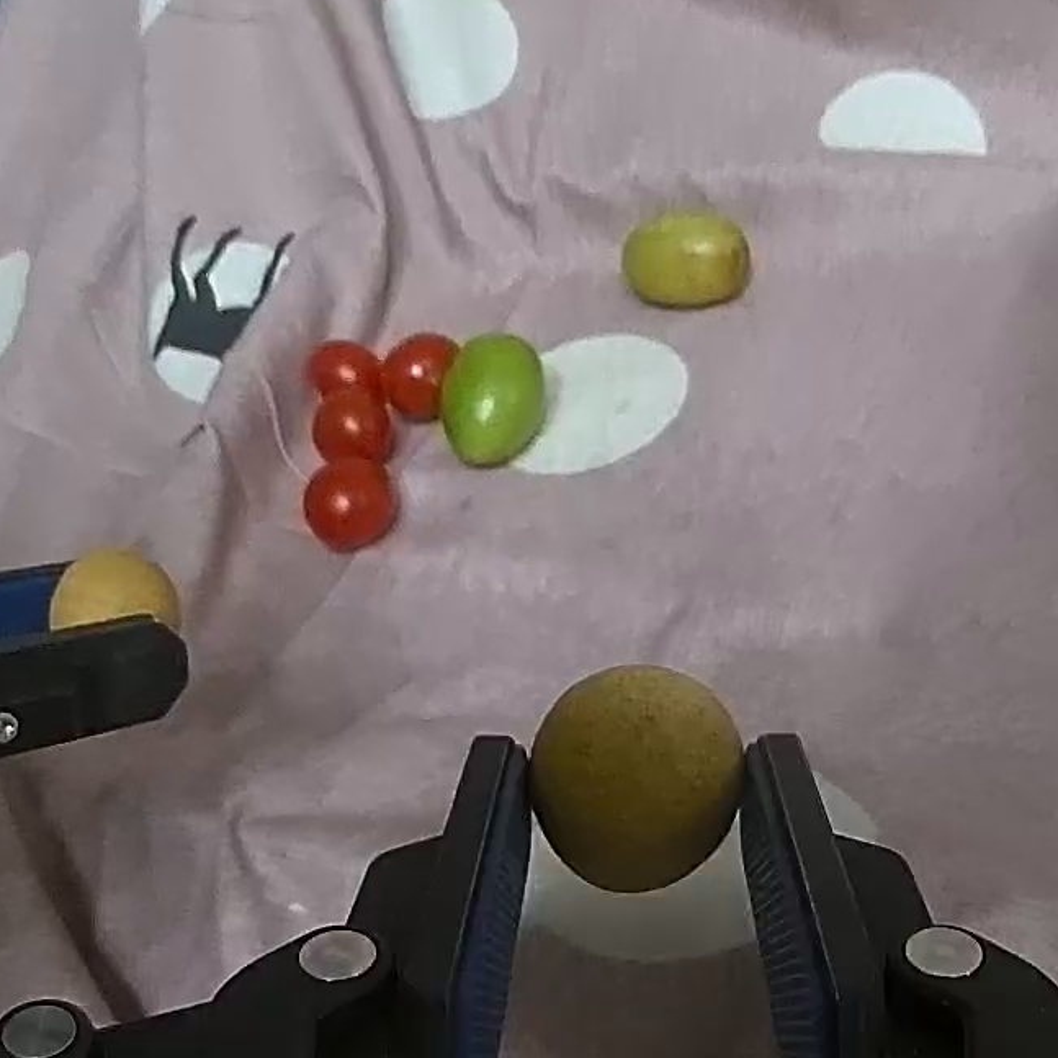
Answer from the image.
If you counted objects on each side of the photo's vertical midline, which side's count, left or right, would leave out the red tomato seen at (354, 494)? right
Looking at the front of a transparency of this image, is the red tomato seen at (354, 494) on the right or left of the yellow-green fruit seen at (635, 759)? left
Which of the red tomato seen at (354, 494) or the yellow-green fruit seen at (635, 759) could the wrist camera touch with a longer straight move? the red tomato
